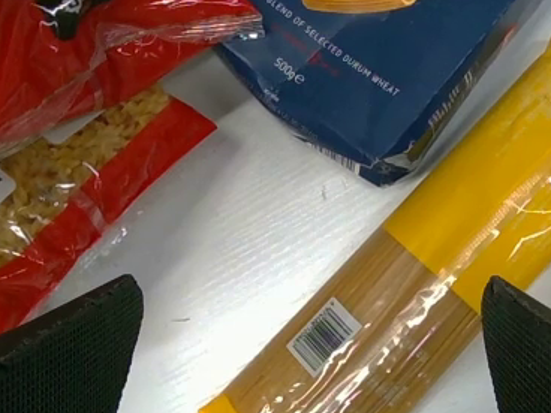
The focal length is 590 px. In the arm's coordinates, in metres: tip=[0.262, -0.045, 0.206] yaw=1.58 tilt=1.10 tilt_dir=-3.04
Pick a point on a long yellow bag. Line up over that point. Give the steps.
Long yellow bag: at (336, 382)
Where the gripper would land: (376, 316)
Error right in the image ≈ -0.022 m
Error up in the image ≈ -0.034 m
Image right, in the arm's axes = (cos(yaw), sin(yaw)) = (cos(1.58), sin(1.58)) = (-0.009, 1.000)
Image up, in the arm's axes = (-sin(yaw), cos(yaw)) = (-1.000, -0.009)
Move = error right × image right + error up × image up = -0.022 × (-0.009, 1.000) + (-0.034) × (-1.000, -0.009) = (0.034, -0.022) m
Goal = tip + move = (0.262, -0.045) + (0.034, -0.022) = (0.296, -0.067) m
Length of the move = √(0.034² + (-0.022)²) = 0.040 m
Lined up before moving (within 0.02 m)? 0.040 ≥ 0.02, so no
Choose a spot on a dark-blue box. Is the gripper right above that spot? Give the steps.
Dark-blue box: at (366, 60)
Where the gripper would land: (376, 316)
Error right in the image ≈ 0.001 m
Error up in the image ≈ 0.125 m
Image right, in the arm's axes = (cos(yaw), sin(yaw)) = (cos(1.58), sin(1.58)) = (-0.009, 1.000)
Image up, in the arm's axes = (-sin(yaw), cos(yaw)) = (-1.000, -0.009)
Move = error right × image right + error up × image up = 0.001 × (-0.009, 1.000) + 0.125 × (-1.000, -0.009) = (-0.125, 0.000) m
Goal = tip + move = (0.262, -0.045) + (-0.125, 0.000) = (0.137, -0.045) m
Length of the move = √((-0.125)² + 0.000²) = 0.125 m
Lined up (within 0.02 m)? 0.125 ≥ 0.02, so no
